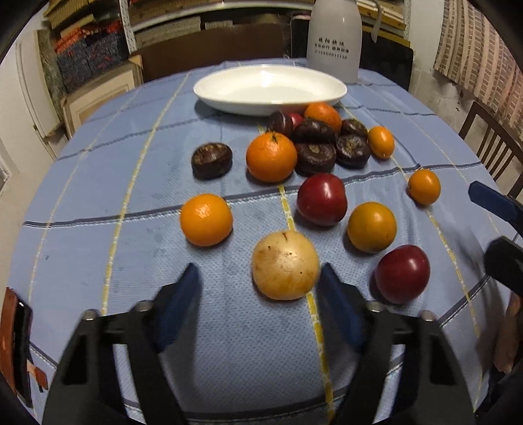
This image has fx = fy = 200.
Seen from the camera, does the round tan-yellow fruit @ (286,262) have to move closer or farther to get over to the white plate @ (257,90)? farther
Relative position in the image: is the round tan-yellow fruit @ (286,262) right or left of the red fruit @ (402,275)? left
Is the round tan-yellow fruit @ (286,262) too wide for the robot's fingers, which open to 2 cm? Yes.
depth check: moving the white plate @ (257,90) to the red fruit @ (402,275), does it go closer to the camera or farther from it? closer
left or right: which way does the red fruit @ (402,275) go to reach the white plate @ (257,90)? left
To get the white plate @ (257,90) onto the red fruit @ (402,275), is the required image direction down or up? down
